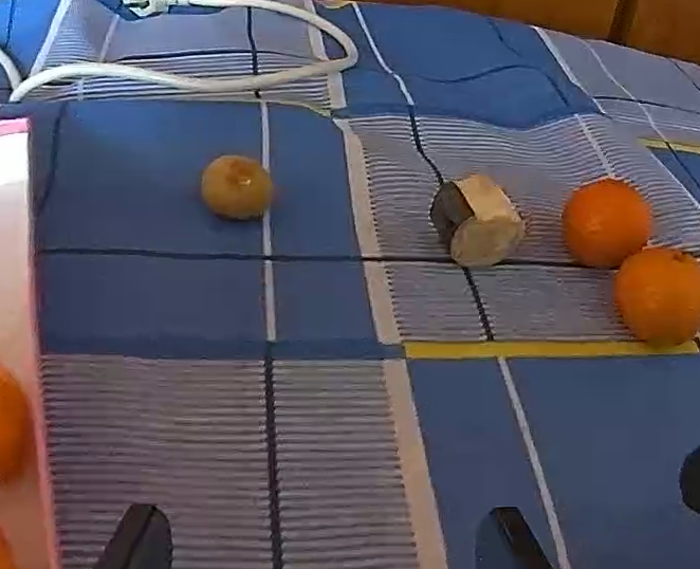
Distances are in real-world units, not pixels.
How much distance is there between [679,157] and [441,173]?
0.546 ft

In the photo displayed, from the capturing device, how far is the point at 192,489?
168 millimetres

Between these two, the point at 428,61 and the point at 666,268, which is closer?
the point at 666,268

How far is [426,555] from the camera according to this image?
16.2 cm

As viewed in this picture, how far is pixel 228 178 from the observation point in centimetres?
24.6

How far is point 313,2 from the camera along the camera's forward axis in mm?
423

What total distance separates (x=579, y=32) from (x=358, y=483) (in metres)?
0.453

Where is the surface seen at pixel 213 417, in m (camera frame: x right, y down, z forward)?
(-0.041, 0.039, 0.188)

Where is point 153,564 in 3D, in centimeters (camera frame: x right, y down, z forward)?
(-3.2, 4.6, 9.7)

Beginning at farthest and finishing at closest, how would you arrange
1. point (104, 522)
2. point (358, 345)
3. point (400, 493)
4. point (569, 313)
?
point (569, 313) → point (358, 345) → point (400, 493) → point (104, 522)

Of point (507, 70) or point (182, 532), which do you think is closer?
point (182, 532)

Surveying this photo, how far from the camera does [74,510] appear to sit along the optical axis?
15.7 centimetres

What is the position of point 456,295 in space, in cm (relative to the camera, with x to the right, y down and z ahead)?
(4.0, 0.4, 24.1)

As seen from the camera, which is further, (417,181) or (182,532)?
(417,181)

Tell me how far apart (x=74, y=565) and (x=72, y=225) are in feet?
0.465

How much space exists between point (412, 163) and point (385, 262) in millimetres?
68

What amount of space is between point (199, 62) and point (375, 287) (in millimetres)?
173

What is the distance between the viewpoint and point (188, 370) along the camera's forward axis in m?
0.200

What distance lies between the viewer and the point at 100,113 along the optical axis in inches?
10.94

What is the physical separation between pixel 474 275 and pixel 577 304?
4.3 cm

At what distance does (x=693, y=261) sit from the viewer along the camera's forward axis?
0.228 metres

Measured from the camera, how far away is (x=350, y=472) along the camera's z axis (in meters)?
0.179

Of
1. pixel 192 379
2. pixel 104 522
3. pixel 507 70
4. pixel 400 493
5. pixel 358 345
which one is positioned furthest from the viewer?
pixel 507 70
